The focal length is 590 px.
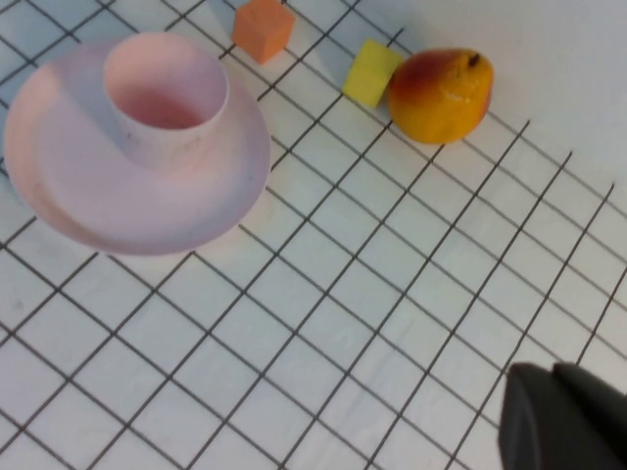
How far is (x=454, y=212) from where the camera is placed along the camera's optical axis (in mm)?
511

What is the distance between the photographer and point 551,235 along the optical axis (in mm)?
526

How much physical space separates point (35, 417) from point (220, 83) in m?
0.262

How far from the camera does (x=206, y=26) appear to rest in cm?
51.4

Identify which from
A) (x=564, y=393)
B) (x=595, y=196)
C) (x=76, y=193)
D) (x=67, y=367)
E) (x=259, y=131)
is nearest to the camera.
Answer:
(x=564, y=393)

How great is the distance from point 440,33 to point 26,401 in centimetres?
45.4

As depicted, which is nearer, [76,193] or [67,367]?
[67,367]

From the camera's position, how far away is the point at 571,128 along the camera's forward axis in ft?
1.776

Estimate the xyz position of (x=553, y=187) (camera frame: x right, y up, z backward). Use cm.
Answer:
(22.5, 5.0, -54.3)

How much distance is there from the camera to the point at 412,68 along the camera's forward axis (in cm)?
48.0

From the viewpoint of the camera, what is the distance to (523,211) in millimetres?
528

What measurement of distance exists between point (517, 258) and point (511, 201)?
2.12 inches

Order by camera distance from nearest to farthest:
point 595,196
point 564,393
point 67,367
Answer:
point 564,393 → point 67,367 → point 595,196

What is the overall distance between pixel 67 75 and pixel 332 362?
0.974ft

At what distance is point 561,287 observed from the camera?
20.07 inches

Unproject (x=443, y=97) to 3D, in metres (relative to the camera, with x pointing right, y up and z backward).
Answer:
(0.108, 0.114, -0.467)

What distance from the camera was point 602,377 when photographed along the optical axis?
48.9 centimetres

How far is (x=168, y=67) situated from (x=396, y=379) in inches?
11.47

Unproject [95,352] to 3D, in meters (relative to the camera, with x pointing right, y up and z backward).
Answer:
(-0.140, -0.074, -0.398)

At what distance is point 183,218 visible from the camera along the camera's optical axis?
44.4 centimetres

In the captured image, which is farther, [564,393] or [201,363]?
[201,363]

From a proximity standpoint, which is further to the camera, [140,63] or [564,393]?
[140,63]

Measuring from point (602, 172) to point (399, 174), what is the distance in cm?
20.1
